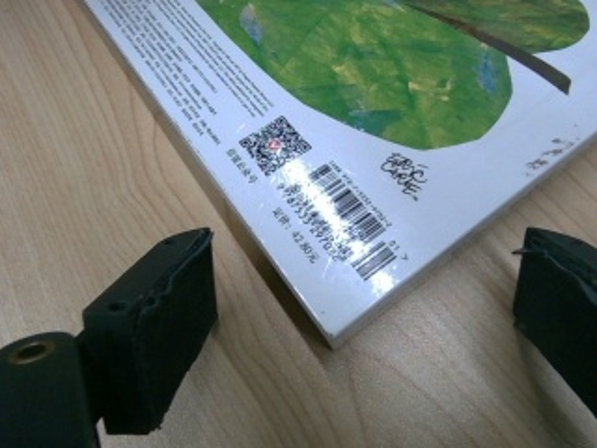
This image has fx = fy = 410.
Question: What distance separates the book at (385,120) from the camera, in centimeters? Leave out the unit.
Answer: 11.4

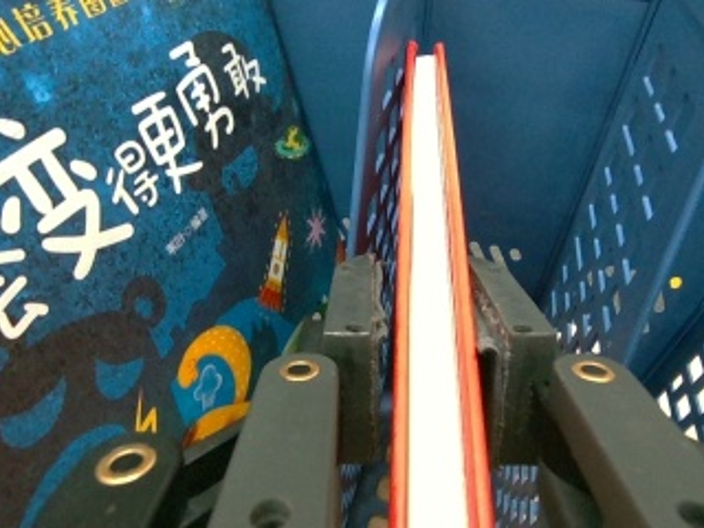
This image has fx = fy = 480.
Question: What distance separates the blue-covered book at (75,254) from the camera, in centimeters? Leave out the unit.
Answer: 12.5

